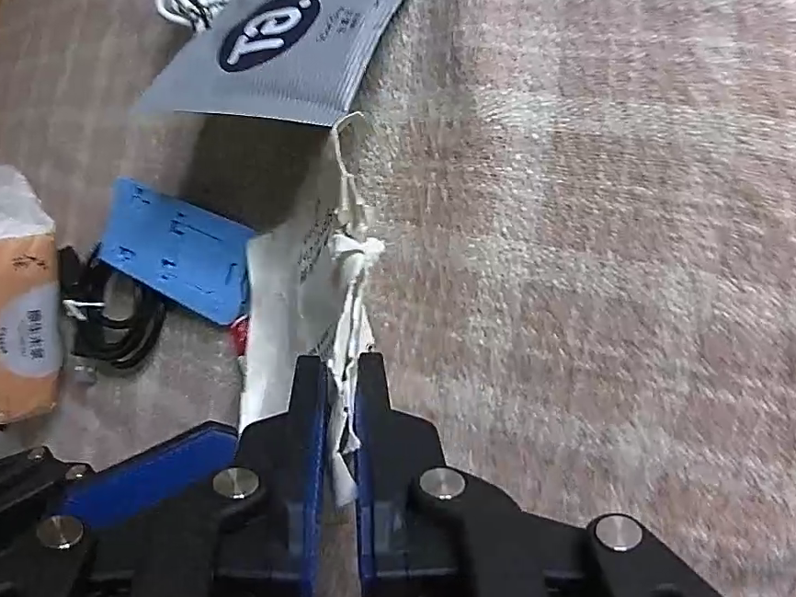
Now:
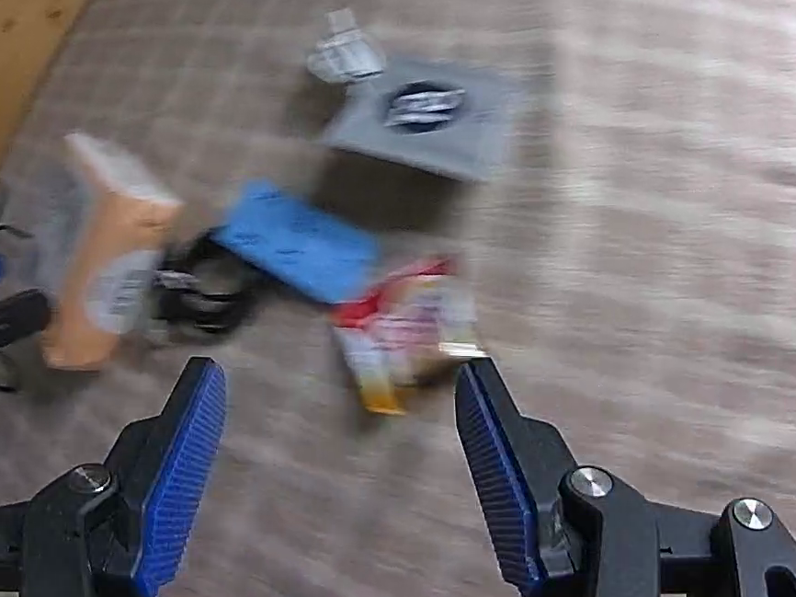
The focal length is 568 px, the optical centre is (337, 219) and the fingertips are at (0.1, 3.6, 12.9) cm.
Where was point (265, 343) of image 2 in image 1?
[178, 374]
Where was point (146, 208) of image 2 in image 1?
[16, 245]
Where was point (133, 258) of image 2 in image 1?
[25, 300]
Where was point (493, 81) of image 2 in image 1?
out of view
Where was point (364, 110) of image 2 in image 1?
[200, 63]
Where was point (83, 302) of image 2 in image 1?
out of view
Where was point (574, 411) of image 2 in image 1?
[544, 468]
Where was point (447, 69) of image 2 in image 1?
out of view
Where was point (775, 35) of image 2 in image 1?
out of view
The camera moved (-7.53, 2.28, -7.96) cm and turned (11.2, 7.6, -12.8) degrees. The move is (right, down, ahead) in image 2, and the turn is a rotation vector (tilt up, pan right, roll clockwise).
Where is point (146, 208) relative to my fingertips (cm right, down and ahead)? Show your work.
In image 1: (16, 245)
Lens distortion: too large to triangulate
Depth by eye ≈ 27.5 cm
Right of the camera ≈ -9.6 cm
Down from the camera ≈ -0.6 cm
Offset = (right, down, depth) − fingertips = (-9.6, -0.6, 27.5) − (0.1, 3.6, 12.9) = (-9.7, -4.2, 14.6) cm
Between the fingers? no
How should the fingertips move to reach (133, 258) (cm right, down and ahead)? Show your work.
In image 1: (25, 300)
Lens distortion: too large to triangulate
Depth by eye ≈ 28.3 cm
Right of the camera ≈ -10.6 cm
Down from the camera ≈ 2.1 cm
Offset = (right, down, depth) − fingertips = (-10.6, 2.1, 28.3) − (0.1, 3.6, 12.9) = (-10.7, -1.5, 15.4) cm
Between the fingers? no
